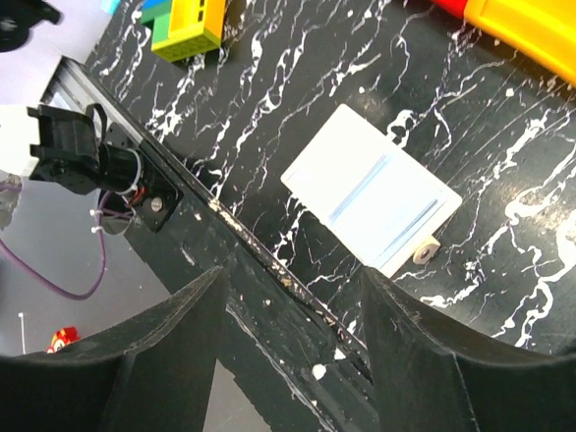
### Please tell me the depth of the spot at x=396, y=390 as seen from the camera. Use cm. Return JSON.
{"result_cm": 9.6}

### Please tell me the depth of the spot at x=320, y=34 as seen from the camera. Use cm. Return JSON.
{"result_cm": 43.1}

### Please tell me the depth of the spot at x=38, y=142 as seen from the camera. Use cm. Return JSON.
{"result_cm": 41.0}

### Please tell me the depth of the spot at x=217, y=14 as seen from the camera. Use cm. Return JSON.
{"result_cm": 50.1}

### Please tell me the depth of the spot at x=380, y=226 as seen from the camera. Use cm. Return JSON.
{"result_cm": 36.2}

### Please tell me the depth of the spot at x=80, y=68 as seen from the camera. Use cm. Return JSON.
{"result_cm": 68.0}

